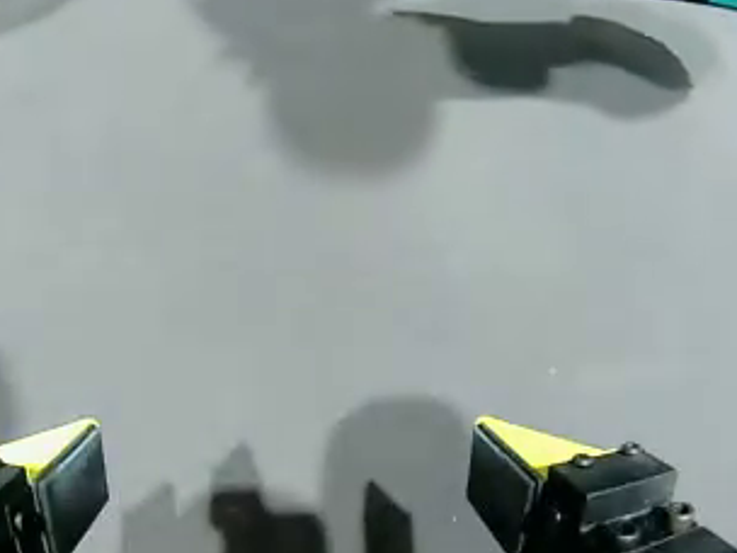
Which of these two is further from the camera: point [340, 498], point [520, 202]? point [520, 202]
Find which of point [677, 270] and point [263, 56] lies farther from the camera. point [263, 56]
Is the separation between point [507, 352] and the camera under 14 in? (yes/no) yes
